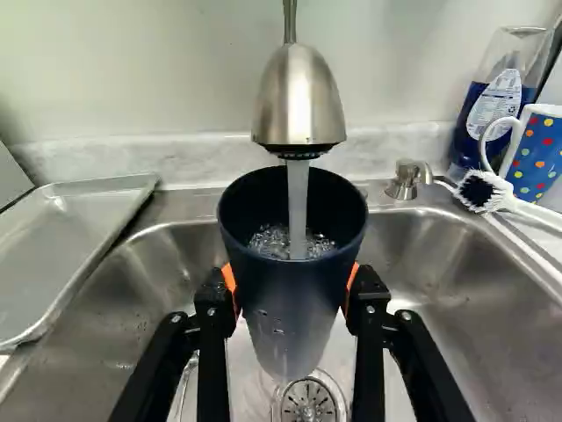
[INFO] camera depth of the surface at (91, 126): 38.5 centimeters.
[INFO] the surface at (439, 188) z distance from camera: 39.9 centimeters.
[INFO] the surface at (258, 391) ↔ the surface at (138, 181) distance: 43.6 centimeters.
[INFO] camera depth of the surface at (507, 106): 31.8 centimeters.
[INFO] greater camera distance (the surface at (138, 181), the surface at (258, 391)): The surface at (138, 181).
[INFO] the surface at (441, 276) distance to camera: 37.1 centimeters.
